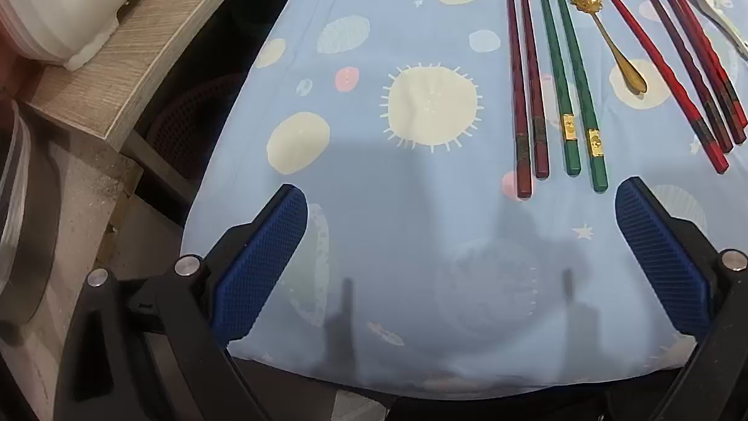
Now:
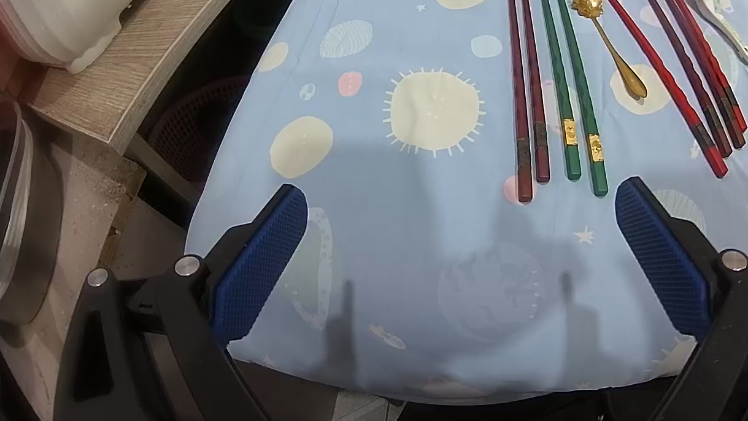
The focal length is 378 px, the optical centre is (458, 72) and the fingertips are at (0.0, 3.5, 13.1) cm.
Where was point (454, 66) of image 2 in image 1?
[452, 61]
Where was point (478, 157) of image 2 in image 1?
[476, 152]
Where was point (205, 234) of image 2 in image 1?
[203, 232]
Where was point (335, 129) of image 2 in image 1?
[332, 125]
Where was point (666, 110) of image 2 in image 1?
[666, 105]
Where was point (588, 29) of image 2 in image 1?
[587, 24]
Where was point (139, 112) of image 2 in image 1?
[136, 109]
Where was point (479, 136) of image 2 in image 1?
[477, 131]
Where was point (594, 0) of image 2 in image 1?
out of view
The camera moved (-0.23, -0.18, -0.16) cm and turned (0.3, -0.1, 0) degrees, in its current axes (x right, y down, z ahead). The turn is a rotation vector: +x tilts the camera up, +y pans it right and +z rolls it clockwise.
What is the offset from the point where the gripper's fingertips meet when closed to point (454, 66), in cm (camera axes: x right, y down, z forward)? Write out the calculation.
Match in image 1: (452, 61)
Lens distortion: small
With the camera's turn undone = (452, 61) rotated by (-0.3, 0.1, 0) degrees = (453, 63)
Parallax in y = 63 - 66 = -3 px, too small to triangulate
Depth by eye ~ 27.4 cm
Right of the camera = (x - centre x) * depth / focal length = (454 - 458) * 27.4 / 378 = -0.3 cm
Down from the camera = (y - centre y) * depth / focal length = (66 - 72) * 27.4 / 378 = -0.4 cm
Offset = (right, down, depth) - fingertips = (-0.3, -0.4, 27.4) - (0.0, 3.5, 13.1) = (-0.3, -3.9, 14.3) cm
Is that point where the fingertips would close? no
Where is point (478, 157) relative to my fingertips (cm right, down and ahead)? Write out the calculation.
Match in image 1: (476, 152)
Lens distortion: small
With the camera's turn undone = (476, 152) rotated by (-0.3, 0.1, 0) degrees = (477, 154)
Parallax in y = 154 - 157 = -3 px, too small to triangulate
Depth by eye ~ 22.2 cm
Right of the camera = (x - centre x) * depth / focal length = (478 - 458) * 22.2 / 378 = 1.2 cm
Down from the camera = (y - centre y) * depth / focal length = (157 - 72) * 22.2 / 378 = 5.0 cm
Offset = (right, down, depth) - fingertips = (1.2, 5.0, 22.2) - (0.0, 3.5, 13.1) = (1.2, 1.5, 9.1) cm
Is that point where the fingertips would close? no
